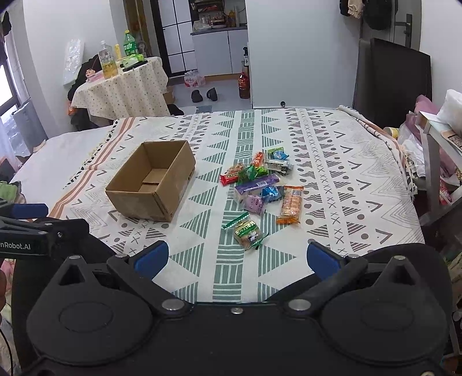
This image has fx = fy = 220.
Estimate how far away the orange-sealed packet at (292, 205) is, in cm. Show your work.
Actual size ≈ 4.2 cm
Edges: (282, 204), (301, 206)
Size in the image = √((301 - 282)² + (206 - 204)²) = 19 px
Depth = focal length × actual size / size in the image = 220 × 4.2 / 19 = 48.6 cm
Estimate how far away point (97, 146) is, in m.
0.84
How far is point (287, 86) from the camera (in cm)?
165.2
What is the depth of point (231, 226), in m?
0.45
